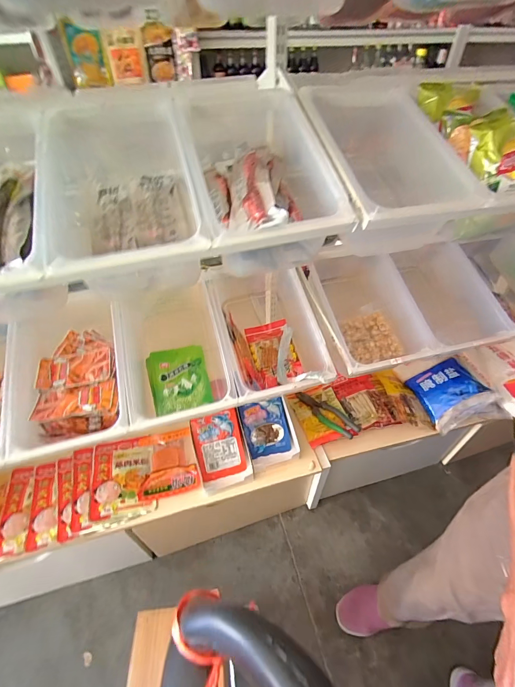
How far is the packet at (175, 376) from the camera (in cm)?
69.6
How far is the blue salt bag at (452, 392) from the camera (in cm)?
90.7
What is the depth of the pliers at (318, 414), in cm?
86.0
